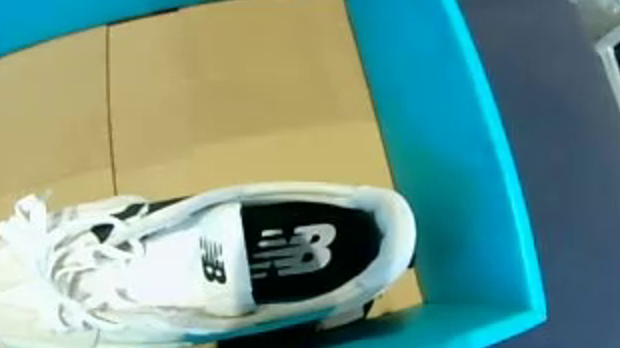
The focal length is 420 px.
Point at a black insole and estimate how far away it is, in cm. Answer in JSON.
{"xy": [303, 243], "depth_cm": 21.4}
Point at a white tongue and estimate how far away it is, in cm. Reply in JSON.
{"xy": [193, 267], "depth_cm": 19.0}
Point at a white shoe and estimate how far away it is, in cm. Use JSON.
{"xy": [99, 283], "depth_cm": 18.9}
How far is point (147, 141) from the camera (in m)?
0.290
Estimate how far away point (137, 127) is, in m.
0.289
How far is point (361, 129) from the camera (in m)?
0.326
